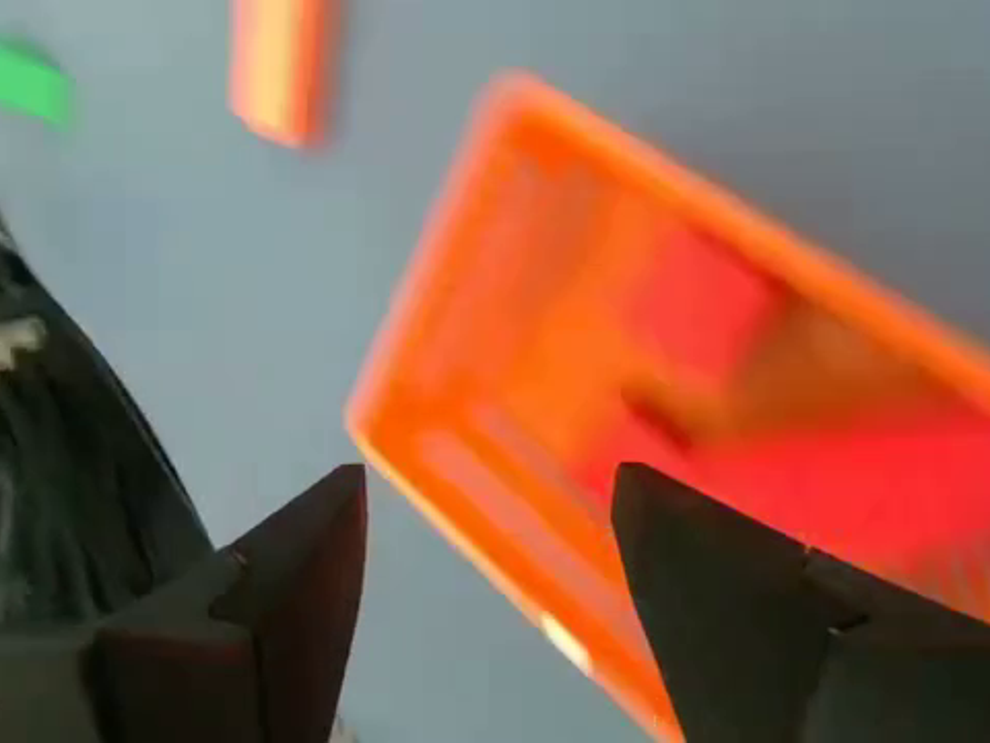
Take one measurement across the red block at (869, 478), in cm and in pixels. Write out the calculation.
Actual size: about 3.2 cm
Opposite edges: (859, 424), (886, 564)
Apparent size = sqrt((886 - 859)^2 + (564 - 424)^2) = 143 px
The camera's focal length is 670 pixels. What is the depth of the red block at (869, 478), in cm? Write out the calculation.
Distance from the camera = focal length * actual size / apparent size = 670 * 3.2 / 143 = 15.0 cm
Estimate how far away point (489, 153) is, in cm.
14.9
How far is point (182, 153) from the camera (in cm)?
29.6
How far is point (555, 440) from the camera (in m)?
0.215
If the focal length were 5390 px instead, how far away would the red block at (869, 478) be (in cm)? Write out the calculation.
Distance from the camera = focal length * actual size / apparent size = 5390 * 3.2 / 143 = 120.6 cm
